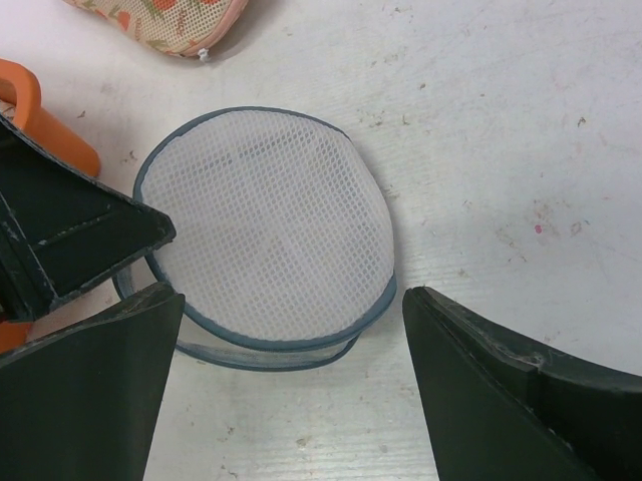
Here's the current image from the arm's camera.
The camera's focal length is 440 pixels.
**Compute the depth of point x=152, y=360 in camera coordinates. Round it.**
12 cm.

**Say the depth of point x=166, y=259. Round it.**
23 cm.

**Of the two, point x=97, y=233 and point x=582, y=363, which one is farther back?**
Point x=97, y=233.

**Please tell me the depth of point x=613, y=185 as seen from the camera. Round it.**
27 cm.

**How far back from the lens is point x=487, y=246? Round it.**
28 cm.

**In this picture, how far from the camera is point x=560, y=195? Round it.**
28 cm.

